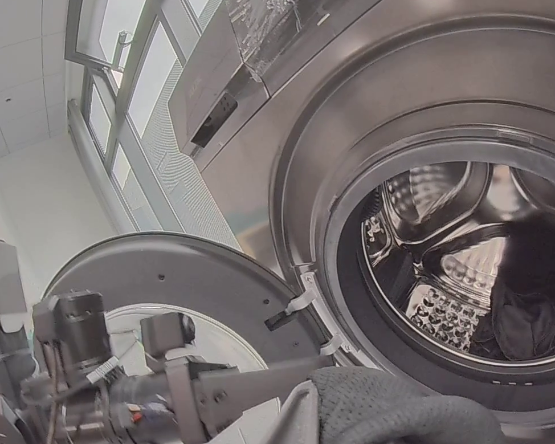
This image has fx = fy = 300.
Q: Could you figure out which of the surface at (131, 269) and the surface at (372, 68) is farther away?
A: The surface at (131, 269).
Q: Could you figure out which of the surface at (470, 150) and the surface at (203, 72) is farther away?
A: The surface at (203, 72).
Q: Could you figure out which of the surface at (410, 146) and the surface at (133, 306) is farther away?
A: The surface at (133, 306).
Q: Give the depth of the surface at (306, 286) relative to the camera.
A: Roughly 37.5 cm.
